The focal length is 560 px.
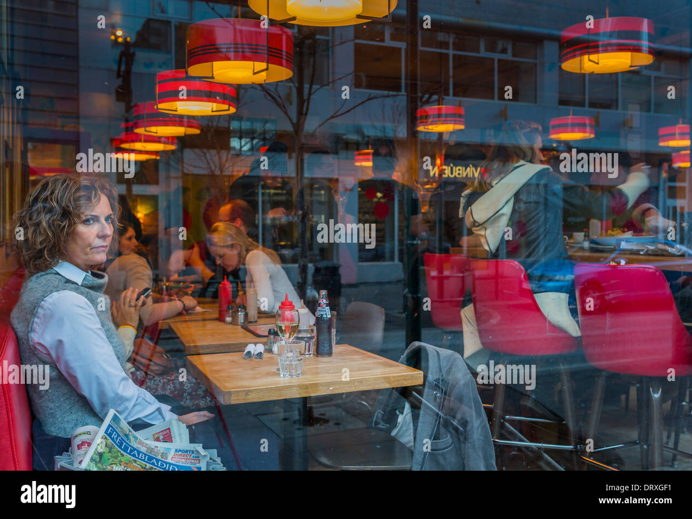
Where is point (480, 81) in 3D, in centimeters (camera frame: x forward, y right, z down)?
(1193, 287, -382)

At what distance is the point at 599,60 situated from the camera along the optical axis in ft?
13.9

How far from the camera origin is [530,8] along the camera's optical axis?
734cm

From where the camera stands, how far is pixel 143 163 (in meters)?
10.4

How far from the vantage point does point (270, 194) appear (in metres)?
11.4

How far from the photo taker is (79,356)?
1.67 m

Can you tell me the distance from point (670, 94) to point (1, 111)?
12.7 ft

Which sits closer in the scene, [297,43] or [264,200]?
[297,43]

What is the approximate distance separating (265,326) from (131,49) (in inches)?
314

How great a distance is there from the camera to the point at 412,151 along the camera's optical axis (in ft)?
13.3

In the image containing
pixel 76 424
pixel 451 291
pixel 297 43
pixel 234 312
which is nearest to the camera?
pixel 76 424

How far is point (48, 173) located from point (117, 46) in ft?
26.3

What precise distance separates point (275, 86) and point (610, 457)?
4739 mm

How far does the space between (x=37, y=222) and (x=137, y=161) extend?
8770 millimetres

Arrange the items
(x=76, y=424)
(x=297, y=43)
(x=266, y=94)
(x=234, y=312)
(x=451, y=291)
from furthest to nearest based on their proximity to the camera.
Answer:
(x=266, y=94)
(x=297, y=43)
(x=451, y=291)
(x=234, y=312)
(x=76, y=424)

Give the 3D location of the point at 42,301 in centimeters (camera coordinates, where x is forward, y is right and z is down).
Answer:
(166, -91, 13)

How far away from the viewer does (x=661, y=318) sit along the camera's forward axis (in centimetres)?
244

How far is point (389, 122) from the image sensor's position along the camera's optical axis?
444 inches

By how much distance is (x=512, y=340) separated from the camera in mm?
2861

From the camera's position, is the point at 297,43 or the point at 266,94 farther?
the point at 266,94

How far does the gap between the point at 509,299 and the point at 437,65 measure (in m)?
8.86

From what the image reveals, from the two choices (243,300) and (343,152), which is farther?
(343,152)

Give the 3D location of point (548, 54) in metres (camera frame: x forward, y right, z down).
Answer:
(10.55, 3.83, -3.88)
